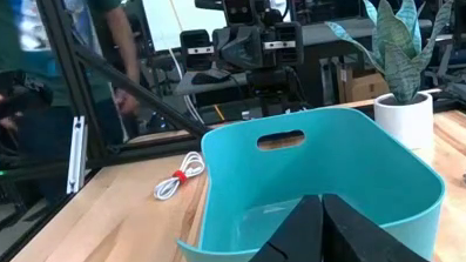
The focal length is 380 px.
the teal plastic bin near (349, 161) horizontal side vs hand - right
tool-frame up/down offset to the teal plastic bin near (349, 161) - 4.6 inches down
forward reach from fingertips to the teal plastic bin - 12.1 inches
